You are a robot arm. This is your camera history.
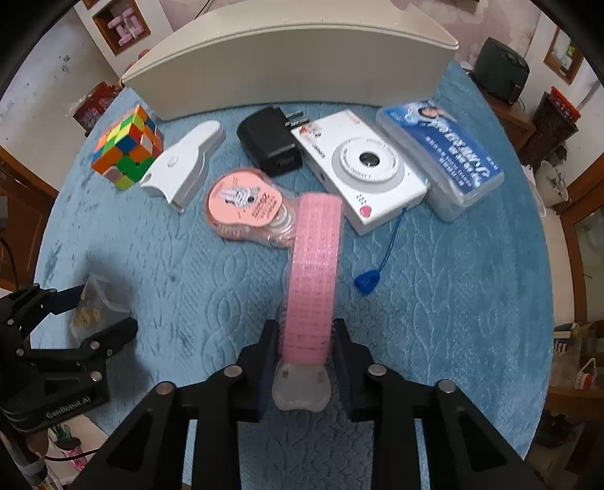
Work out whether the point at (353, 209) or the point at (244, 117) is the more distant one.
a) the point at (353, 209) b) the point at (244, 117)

b)

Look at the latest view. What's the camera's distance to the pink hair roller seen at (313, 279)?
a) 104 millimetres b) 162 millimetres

a)

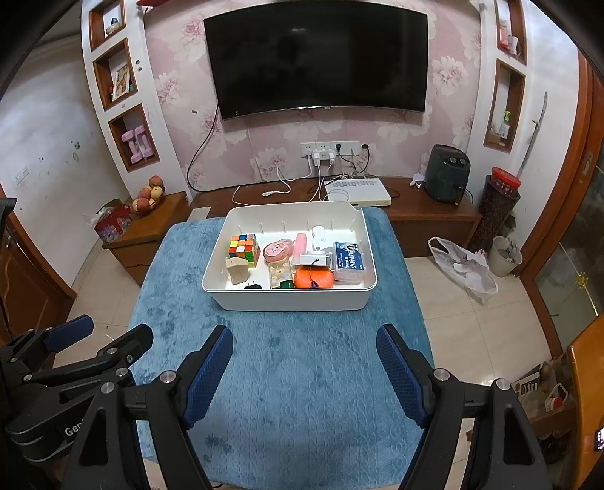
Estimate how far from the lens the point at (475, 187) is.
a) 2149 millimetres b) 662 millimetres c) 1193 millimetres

c)

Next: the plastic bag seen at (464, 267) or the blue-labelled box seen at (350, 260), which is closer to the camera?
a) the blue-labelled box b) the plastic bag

a)

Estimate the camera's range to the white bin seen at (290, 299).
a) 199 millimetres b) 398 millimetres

b)

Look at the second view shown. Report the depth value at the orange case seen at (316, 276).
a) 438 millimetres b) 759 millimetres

a)

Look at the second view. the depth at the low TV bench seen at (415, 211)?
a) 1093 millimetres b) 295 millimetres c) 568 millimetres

a)

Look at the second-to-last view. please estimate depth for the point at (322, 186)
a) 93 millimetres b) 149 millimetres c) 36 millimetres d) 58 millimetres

b)

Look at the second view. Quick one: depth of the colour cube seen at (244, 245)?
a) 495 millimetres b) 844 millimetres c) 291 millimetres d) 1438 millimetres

a)

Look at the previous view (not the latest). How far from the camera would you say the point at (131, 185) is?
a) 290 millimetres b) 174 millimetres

b)

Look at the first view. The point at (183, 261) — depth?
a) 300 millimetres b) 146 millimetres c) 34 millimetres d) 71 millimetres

b)

